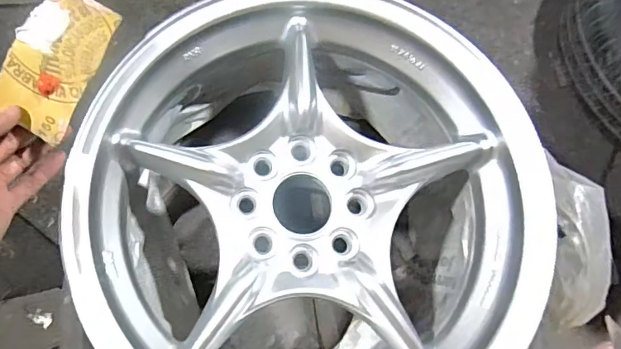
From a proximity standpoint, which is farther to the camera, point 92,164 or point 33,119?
point 92,164

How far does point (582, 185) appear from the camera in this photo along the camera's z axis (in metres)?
0.578

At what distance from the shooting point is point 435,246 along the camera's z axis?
587mm

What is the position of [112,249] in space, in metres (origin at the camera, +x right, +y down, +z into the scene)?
(-0.176, 0.067, 0.418)

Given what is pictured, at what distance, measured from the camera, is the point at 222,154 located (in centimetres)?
43.4

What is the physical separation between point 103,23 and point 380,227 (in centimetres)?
28.4

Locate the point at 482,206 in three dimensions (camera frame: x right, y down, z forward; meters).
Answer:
(0.156, 0.029, 0.483)

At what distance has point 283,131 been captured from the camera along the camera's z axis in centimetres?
44.6

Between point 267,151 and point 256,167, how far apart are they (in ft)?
0.086

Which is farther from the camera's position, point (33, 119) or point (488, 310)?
point (488, 310)

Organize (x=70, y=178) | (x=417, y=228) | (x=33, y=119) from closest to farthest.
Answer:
(x=33, y=119) < (x=70, y=178) < (x=417, y=228)

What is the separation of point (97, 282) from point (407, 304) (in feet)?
1.106

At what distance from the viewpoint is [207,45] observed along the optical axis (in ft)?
1.537

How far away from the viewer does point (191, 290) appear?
55.6cm

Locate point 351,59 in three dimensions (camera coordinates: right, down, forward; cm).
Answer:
(4.0, -11.9, 51.6)

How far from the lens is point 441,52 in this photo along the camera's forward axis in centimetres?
46.2

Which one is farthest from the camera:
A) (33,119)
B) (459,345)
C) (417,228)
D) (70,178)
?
(417,228)

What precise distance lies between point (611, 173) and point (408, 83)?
19.80 inches

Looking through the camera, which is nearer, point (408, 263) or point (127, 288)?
point (127, 288)

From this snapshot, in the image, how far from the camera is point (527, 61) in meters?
0.934

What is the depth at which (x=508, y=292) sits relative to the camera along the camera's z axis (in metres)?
0.442

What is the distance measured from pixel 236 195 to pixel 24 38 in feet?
0.704

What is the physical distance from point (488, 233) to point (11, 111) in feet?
1.372
